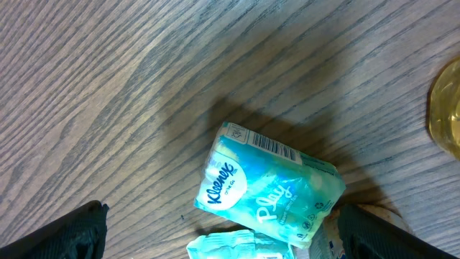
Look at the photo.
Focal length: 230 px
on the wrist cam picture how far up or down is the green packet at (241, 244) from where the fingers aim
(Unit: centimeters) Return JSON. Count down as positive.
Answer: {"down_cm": 8.7}
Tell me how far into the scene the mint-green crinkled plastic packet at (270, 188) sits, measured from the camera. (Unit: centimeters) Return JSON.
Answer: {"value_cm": 11.9}
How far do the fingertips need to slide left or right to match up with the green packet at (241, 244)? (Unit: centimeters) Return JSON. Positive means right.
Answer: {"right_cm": 1.1}
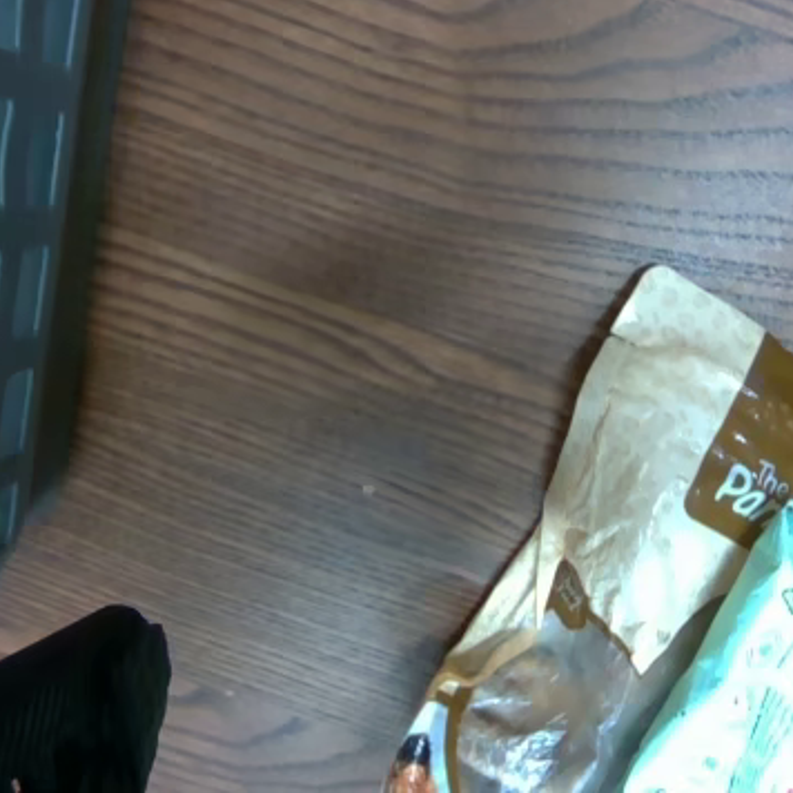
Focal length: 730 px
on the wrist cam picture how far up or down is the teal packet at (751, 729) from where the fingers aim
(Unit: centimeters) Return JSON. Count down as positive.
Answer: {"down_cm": 11.2}
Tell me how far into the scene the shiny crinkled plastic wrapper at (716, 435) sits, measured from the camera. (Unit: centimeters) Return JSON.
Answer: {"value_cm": 22.0}
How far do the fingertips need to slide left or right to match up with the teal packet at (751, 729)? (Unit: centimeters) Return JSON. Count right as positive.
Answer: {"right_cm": 7.6}
